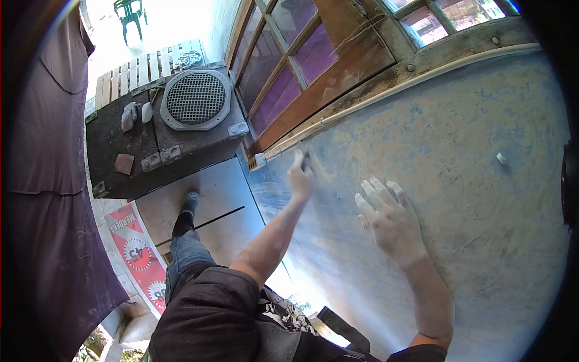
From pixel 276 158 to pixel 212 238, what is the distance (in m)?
0.880

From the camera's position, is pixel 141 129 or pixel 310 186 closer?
pixel 310 186

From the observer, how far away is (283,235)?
1.386ft

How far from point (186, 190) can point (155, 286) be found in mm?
787

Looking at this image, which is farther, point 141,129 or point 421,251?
point 141,129

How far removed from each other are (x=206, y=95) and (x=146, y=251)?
1.118 meters

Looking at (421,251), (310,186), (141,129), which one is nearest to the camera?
(421,251)

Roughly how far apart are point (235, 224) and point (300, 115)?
110.6cm

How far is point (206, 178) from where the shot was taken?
122.3 centimetres

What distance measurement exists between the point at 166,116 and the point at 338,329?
936 mm

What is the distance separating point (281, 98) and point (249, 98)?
253mm

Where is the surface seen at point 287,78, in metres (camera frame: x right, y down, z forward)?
(-0.020, -0.378, 0.570)

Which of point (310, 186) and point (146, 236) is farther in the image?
point (146, 236)

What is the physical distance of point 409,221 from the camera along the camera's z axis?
271mm

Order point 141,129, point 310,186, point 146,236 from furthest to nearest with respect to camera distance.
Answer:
point 146,236 > point 141,129 > point 310,186

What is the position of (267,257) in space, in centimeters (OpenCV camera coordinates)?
(-5.7, 15.5, 38.1)

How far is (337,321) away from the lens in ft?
1.080

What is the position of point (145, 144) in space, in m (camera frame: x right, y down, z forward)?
(-0.631, -0.181, 0.590)

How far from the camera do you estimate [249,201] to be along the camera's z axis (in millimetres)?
1369

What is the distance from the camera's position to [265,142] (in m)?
0.781

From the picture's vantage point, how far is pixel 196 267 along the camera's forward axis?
442mm

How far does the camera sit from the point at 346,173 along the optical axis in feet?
1.390

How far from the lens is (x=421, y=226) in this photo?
27.8cm
